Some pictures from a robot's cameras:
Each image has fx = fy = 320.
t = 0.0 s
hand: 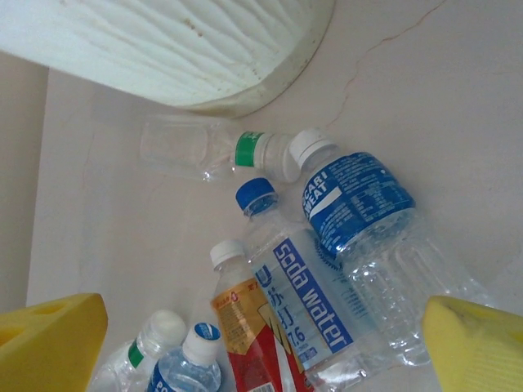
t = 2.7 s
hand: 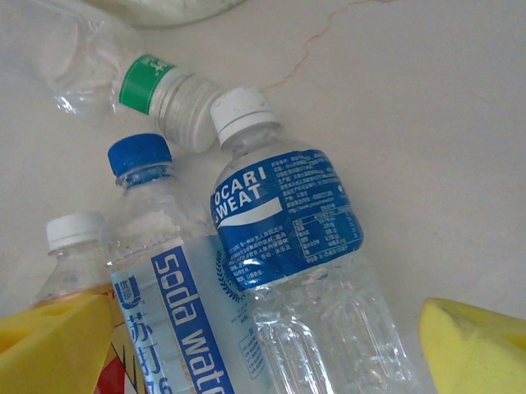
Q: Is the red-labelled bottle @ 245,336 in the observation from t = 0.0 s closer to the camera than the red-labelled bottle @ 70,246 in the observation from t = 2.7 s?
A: no
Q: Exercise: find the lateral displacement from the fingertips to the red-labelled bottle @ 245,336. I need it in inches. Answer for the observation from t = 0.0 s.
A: 0.5 inches to the left
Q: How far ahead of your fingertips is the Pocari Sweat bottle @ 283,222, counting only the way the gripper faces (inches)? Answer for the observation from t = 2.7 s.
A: 1.5 inches
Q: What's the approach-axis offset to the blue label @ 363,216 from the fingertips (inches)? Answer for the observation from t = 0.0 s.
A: 3.6 inches
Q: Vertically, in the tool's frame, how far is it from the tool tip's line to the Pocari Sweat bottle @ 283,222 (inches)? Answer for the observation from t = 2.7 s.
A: 0.3 inches up
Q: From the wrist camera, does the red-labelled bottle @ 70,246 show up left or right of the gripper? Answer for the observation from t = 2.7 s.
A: left
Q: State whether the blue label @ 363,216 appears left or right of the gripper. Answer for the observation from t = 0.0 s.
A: right
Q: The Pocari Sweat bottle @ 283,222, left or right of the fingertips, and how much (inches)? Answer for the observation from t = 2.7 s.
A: 0.3 inches to the right
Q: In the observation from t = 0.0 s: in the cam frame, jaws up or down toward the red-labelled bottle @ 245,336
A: down
